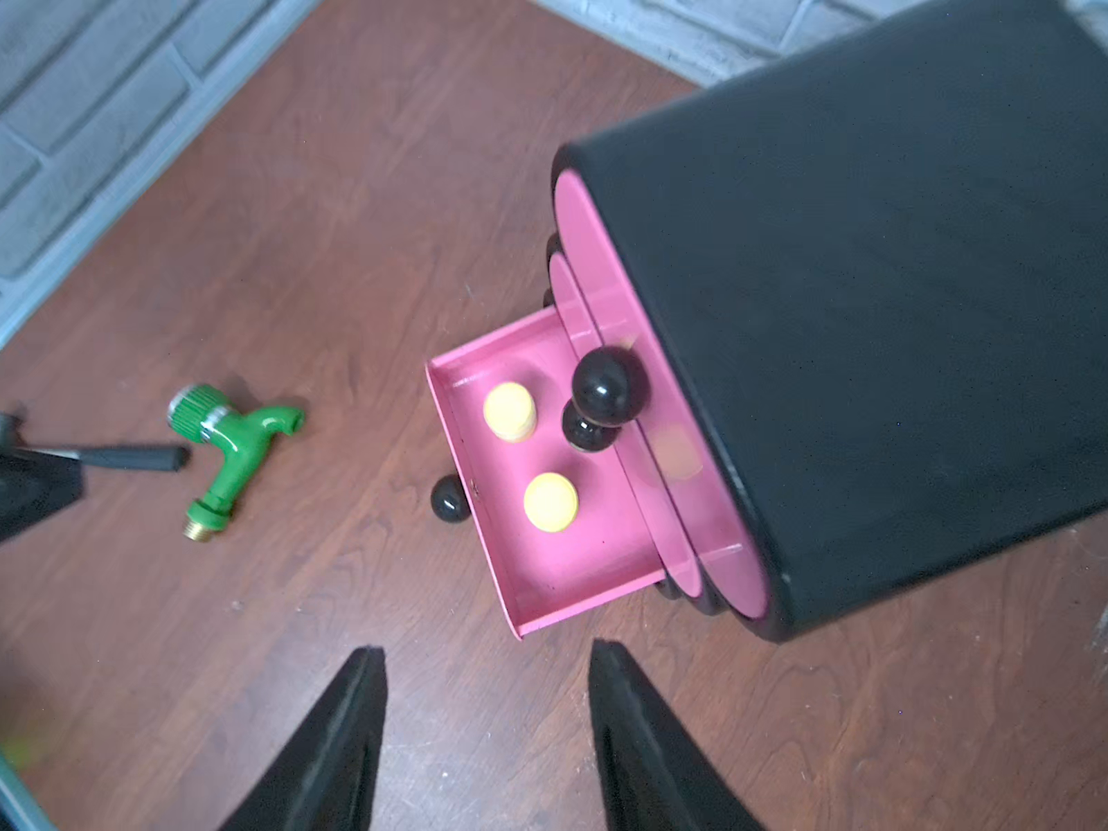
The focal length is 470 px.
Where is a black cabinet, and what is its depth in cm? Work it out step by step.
Pixel: (893, 289)
Edges: (729, 80), (923, 580)
Apparent span = sqrt((923 - 729)^2 + (580 - 80)^2) = 536 px
Physical span ≈ 17.2 cm
Distance = focal length * physical span / apparent span = 470 * 17.2 / 536 = 15.1 cm
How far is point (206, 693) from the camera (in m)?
0.31
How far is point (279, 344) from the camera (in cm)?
36.4
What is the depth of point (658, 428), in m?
0.18
